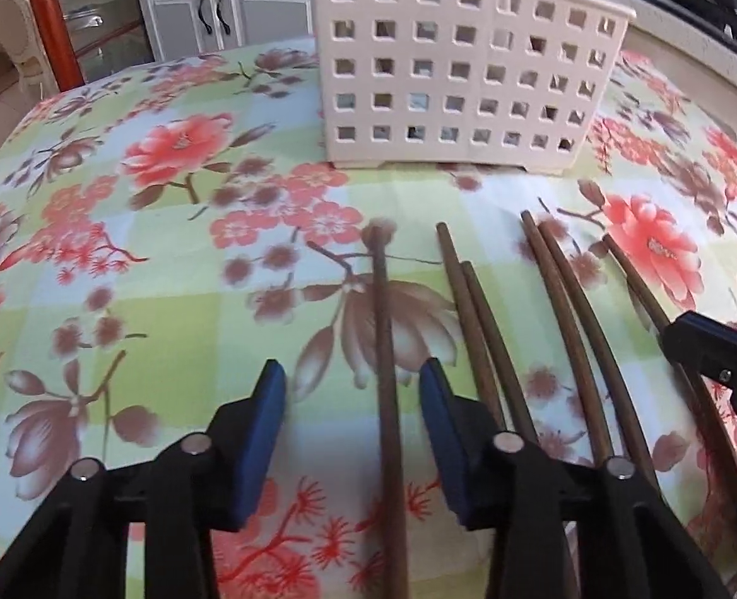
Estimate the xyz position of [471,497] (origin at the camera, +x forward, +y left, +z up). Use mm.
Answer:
(70, -21, -40)

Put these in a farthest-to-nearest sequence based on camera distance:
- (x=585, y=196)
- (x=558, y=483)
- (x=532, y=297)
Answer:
(x=585, y=196) > (x=532, y=297) > (x=558, y=483)

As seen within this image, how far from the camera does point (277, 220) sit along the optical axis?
16.9 centimetres

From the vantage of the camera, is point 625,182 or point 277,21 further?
point 277,21

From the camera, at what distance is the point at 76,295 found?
5.65 inches

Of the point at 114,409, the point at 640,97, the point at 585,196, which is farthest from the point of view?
the point at 640,97

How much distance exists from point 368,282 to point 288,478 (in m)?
0.079

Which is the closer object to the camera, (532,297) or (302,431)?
(302,431)

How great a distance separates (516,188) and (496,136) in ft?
0.100

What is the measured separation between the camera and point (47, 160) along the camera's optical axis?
20.6 cm

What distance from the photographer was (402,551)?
3.89 inches

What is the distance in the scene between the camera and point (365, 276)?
6.04 inches

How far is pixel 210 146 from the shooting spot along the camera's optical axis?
0.202 meters

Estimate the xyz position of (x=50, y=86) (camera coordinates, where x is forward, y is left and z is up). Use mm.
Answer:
(1281, 1656, 1080)

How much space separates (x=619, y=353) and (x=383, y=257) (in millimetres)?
108

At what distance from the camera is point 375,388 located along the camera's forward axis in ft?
0.422

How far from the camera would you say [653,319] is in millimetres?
144

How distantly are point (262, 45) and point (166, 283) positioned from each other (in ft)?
0.878

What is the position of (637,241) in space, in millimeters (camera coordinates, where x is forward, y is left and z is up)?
(170, -144, 28)

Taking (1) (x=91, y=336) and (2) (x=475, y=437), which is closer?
(2) (x=475, y=437)

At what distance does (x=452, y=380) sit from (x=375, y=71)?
0.415 ft

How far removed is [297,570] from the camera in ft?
0.312

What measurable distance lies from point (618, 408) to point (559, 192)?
0.118 meters
